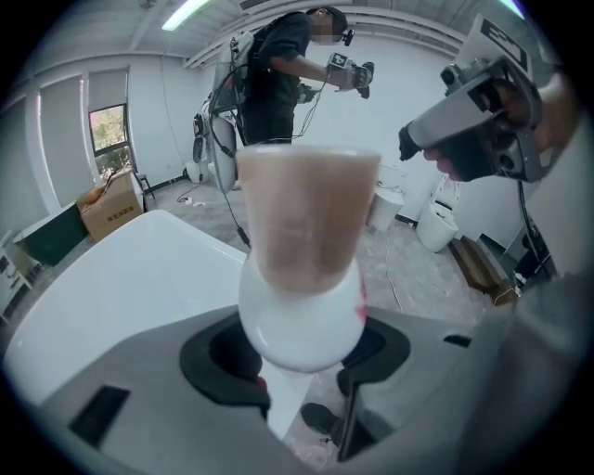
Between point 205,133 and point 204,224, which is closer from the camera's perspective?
point 204,224

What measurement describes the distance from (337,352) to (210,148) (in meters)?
2.888

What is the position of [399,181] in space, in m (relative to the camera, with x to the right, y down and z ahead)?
(1.293, -0.691, 1.475)

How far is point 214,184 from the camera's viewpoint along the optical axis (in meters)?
2.275

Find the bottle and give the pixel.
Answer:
[303, 298]

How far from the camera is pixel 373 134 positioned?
4.808 feet

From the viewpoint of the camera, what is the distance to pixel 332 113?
4.973 feet

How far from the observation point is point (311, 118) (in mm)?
1654

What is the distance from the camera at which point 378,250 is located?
1315 mm

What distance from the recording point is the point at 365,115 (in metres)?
1.372

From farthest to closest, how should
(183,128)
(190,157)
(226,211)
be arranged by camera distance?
(190,157) > (183,128) > (226,211)

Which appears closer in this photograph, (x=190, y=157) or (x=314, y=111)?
(x=314, y=111)

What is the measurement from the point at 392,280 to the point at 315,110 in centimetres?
228.0

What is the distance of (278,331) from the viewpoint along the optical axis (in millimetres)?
69

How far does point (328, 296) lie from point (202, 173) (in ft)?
9.944

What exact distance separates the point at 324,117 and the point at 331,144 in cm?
40.1

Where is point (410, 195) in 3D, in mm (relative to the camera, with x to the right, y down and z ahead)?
(1634, -586, 1653)

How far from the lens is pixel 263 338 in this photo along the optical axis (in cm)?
7.1

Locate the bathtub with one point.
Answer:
(121, 278)
